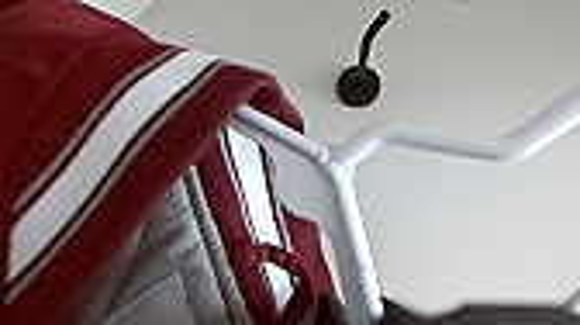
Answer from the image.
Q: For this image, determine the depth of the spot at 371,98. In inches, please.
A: 11.6 in
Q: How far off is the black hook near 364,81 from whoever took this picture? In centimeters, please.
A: 29.5 cm
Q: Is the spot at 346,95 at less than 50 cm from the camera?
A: Yes
